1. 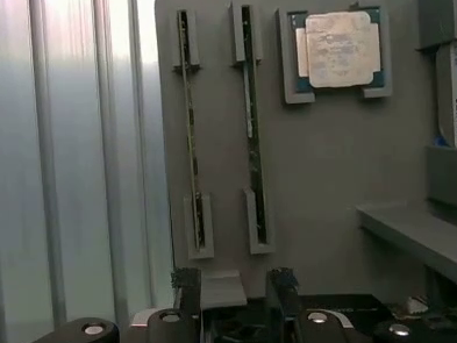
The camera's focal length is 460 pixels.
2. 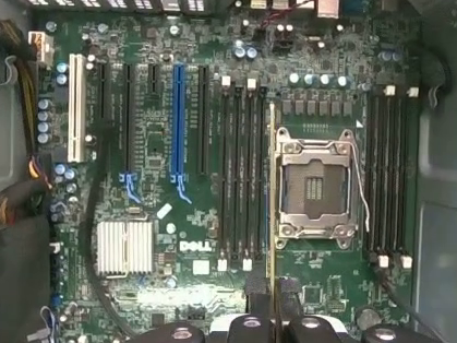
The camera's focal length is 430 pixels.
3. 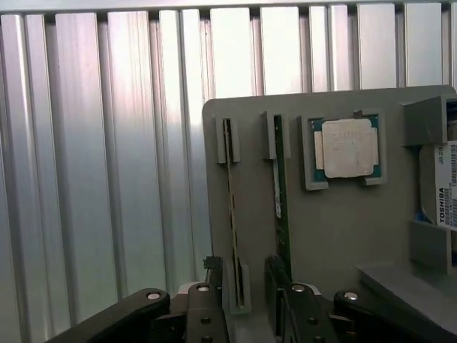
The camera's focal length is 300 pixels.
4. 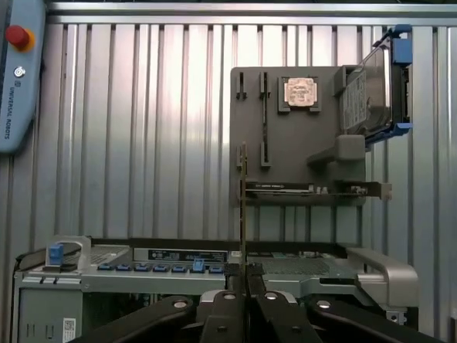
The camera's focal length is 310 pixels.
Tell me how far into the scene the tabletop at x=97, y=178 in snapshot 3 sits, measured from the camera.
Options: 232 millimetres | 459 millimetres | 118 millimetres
232 millimetres

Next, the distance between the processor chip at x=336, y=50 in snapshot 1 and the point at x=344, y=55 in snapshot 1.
6 millimetres

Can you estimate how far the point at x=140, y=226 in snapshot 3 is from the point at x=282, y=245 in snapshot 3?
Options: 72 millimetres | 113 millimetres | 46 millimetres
113 millimetres

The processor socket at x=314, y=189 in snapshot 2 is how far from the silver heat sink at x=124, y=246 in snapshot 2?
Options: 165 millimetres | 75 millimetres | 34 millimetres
165 millimetres

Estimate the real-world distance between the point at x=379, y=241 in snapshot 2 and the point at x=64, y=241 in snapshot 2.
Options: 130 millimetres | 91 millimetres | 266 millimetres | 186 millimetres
266 millimetres

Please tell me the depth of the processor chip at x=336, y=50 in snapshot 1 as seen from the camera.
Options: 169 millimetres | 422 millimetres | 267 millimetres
267 millimetres

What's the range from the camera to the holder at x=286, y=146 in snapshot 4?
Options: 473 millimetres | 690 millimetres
473 millimetres

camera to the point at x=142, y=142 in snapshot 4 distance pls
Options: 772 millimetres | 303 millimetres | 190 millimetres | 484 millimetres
484 millimetres

